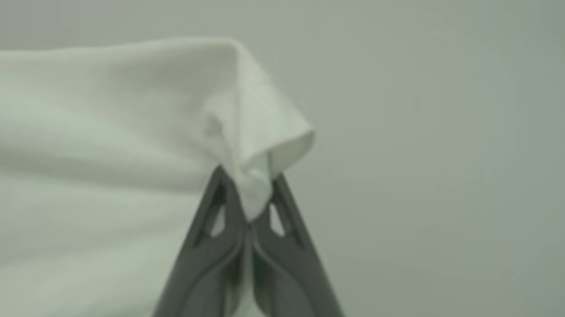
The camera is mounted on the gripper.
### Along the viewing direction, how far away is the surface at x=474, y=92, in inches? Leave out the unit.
14.0

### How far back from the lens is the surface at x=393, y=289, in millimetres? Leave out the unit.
409

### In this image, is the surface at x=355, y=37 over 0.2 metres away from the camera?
yep

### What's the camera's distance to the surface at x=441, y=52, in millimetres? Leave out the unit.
341

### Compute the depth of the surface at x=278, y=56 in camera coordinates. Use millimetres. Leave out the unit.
325

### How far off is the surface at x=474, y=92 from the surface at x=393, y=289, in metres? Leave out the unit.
0.175

